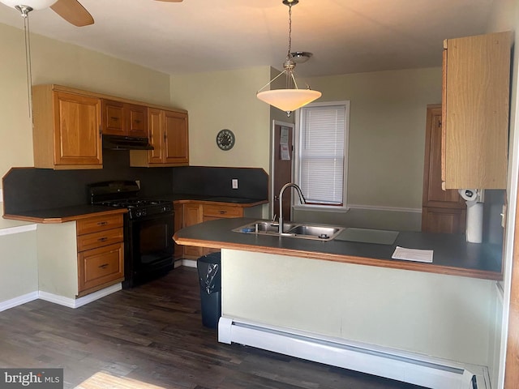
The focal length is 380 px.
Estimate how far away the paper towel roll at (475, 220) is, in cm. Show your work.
Edges: (475, 201), (473, 243)
Actual size ≈ 27.3 cm
Size in pixels = √((475 - 473)² + (243 - 201)²) = 42 px
Depth = focal length × actual size / size in pixels = 380 × 27.3 / 42 = 247.0 cm
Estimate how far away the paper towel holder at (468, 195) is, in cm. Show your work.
Edges: (460, 195), (480, 195)
Actual size ≈ 13.0 cm
Size in pixels = 480 - 460 = 20 px
Depth = focal length × actual size / size in pixels = 380 × 13.0 / 20 = 247.0 cm
